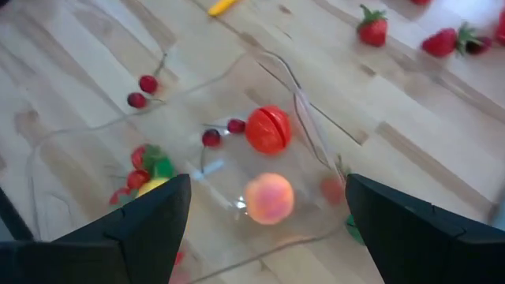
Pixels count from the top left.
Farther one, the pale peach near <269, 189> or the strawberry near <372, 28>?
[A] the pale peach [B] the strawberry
B
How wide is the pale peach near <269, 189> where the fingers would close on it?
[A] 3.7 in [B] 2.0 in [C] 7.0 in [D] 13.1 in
B
